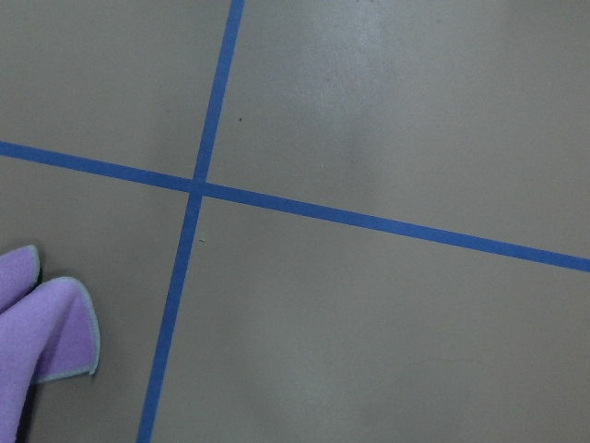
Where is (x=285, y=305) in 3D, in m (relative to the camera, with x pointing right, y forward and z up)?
(-0.008, 0.320, -0.064)

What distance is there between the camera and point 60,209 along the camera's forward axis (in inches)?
12.32

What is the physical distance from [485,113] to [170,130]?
24.3 centimetres

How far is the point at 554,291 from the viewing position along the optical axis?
33.2 cm

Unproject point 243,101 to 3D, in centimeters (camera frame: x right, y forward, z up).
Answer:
(-4.0, 32.2, 8.9)

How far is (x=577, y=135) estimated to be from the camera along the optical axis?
1.103ft

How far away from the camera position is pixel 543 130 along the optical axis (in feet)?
1.10

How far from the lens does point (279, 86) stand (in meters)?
0.32

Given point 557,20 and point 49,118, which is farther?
point 557,20

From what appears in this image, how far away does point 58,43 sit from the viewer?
0.32 metres

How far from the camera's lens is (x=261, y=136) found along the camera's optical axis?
12.70 inches

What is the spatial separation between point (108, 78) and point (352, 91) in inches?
7.23

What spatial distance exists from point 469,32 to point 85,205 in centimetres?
32.2

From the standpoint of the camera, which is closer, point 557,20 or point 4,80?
point 4,80

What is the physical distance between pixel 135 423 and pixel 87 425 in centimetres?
3.5

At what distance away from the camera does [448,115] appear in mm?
331

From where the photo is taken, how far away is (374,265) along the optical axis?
32.5 cm

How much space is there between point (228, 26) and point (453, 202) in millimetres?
218

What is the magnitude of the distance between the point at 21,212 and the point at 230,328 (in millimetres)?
175

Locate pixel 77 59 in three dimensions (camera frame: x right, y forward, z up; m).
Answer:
(-0.162, 0.316, 0.119)
